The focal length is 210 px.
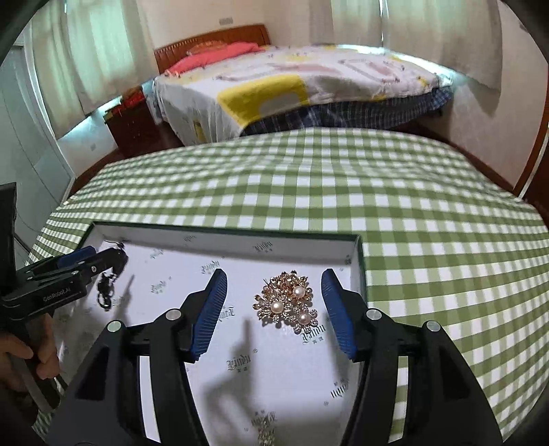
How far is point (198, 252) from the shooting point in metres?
0.197

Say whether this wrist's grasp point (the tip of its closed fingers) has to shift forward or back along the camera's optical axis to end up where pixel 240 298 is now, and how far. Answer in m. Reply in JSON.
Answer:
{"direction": "forward", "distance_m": 0.033}

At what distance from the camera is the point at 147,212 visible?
25.7cm

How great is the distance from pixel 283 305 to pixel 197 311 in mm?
85

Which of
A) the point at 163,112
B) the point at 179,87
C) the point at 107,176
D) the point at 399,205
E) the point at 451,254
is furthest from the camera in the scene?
the point at 163,112

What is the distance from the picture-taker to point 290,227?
0.679ft

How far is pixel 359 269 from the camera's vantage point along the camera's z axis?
0.453 feet

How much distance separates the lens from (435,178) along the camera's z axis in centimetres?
22.9

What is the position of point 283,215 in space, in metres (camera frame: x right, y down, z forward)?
(0.009, -0.005, 0.217)

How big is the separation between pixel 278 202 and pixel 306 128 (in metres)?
0.343

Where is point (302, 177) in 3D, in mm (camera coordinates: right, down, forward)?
(32, -51, 242)

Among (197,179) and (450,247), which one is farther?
(197,179)

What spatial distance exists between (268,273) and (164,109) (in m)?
1.630

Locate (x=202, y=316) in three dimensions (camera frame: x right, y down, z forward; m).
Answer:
(-0.029, 0.039, 0.076)

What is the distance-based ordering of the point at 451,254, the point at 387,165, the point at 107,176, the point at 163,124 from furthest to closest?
the point at 163,124 > the point at 107,176 > the point at 387,165 > the point at 451,254

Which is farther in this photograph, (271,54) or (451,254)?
(271,54)

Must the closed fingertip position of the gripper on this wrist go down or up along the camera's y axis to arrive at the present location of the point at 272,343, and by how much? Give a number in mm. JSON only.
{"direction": "down", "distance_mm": 53}

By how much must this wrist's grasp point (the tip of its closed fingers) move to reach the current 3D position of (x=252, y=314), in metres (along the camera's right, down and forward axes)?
(-0.018, 0.036, 0.024)

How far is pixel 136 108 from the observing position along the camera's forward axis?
1435mm

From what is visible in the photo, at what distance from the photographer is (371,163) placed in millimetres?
284

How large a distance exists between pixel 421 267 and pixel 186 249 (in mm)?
228

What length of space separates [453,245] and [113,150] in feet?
8.876

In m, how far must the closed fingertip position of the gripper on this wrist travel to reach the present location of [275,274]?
0.045

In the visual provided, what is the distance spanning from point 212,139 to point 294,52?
3.566 ft

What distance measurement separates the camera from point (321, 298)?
15.3cm

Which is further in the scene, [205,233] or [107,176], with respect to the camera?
[107,176]

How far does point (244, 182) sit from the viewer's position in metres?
0.246
